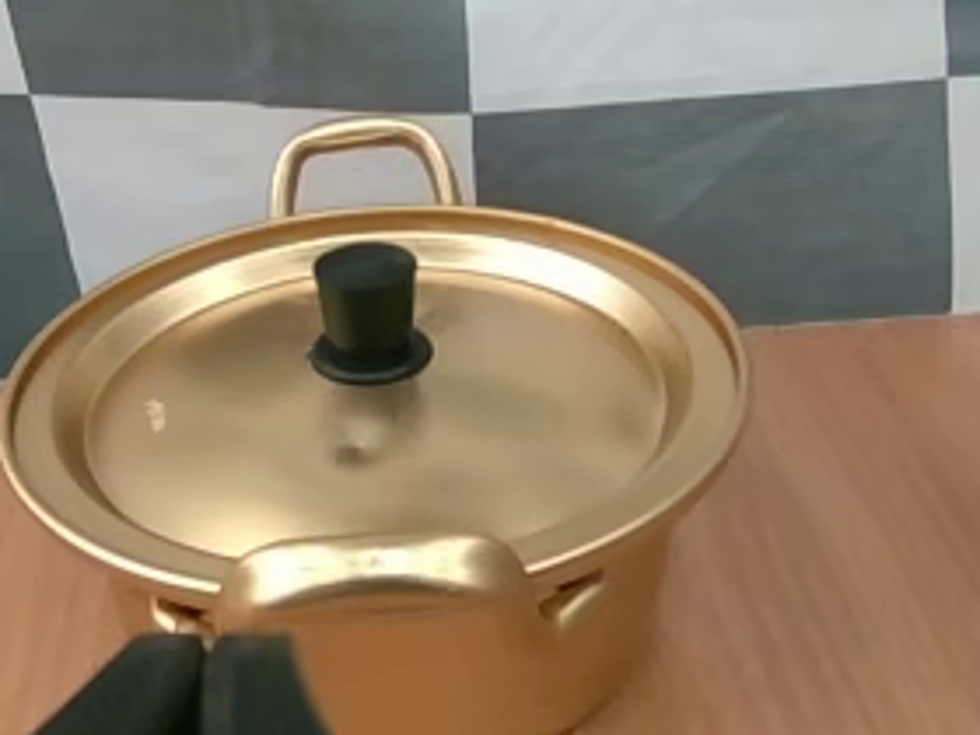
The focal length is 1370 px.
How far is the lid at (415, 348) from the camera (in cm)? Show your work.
Actual span ≈ 16.9 cm
Opposite edges: (10, 378), (733, 325)
Apparent span = √((733 - 10)² + (378 - 325)²) = 725 px
Depth = focal length × actual span / apparent span = 1370 × 16.9 / 725 = 31.9 cm
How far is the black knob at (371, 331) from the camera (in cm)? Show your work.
Actual span ≈ 3.1 cm
Opposite edges: (371, 243), (371, 383)
Apparent span = 383 - 243 = 140 px
Depth = focal length × actual span / apparent span = 1370 × 3.1 / 140 = 30.3 cm
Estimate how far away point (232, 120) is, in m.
0.465
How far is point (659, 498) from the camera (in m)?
0.264
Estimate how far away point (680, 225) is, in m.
0.461
